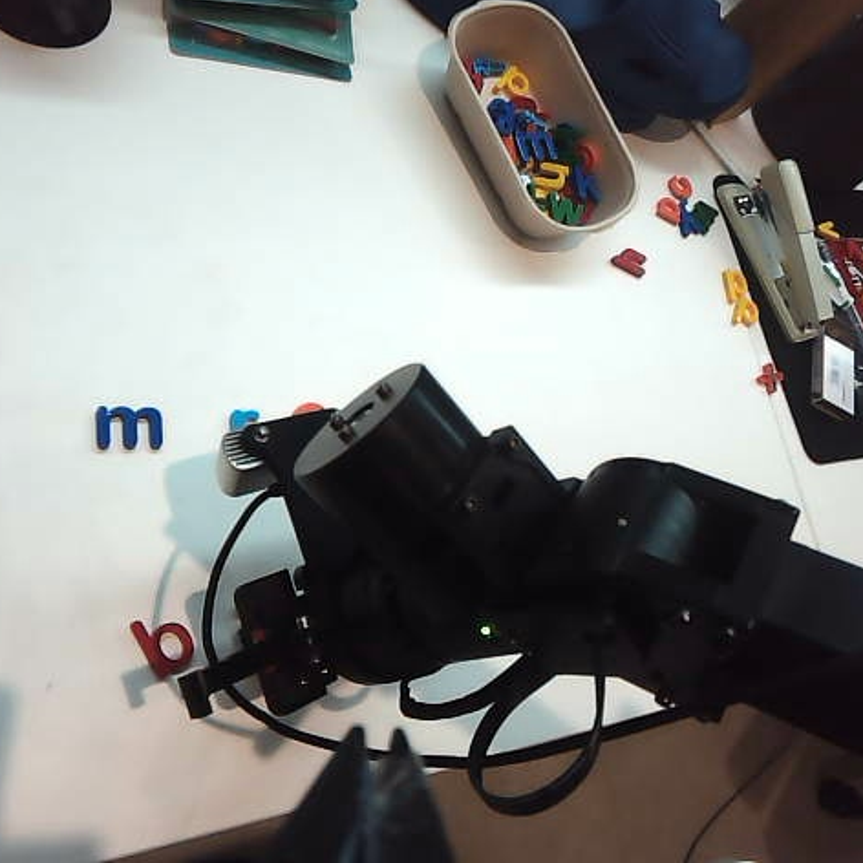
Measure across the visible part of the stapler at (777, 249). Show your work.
True size: about 14.6 cm
Endpoints: (759, 188), (805, 340)
Size in pixels = sqrt((805 - 759)^2 + (340 - 188)^2) = 159 px
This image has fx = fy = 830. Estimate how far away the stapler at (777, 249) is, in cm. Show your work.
Depth = focal length * true size / size in pixels = 830 * 14.6 / 159 = 76.2 cm
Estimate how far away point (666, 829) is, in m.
1.401
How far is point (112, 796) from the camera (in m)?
0.399
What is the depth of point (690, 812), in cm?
143.2
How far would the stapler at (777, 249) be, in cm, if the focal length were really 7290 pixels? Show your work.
Depth = focal length * true size / size in pixels = 7290 * 14.6 / 159 = 669.4 cm
